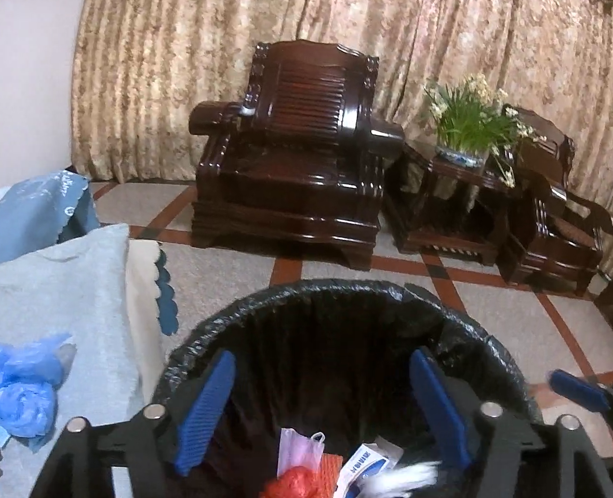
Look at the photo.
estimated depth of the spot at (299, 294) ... 297 mm.
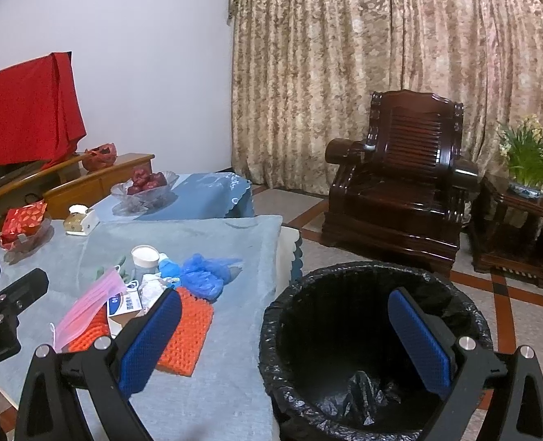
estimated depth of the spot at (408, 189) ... 1369 mm.
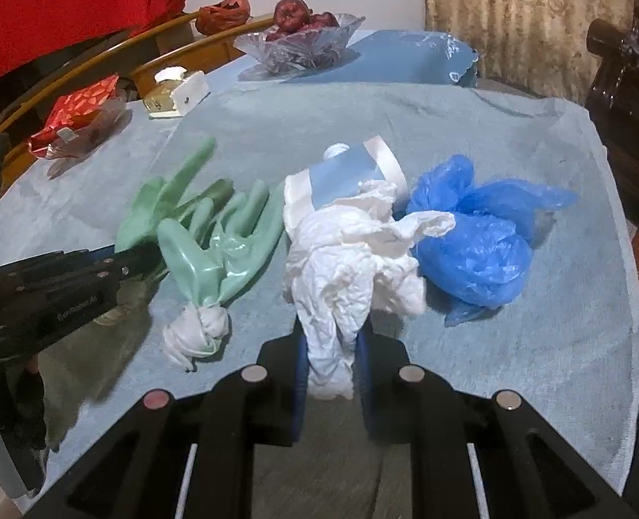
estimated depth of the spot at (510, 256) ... 136 mm.
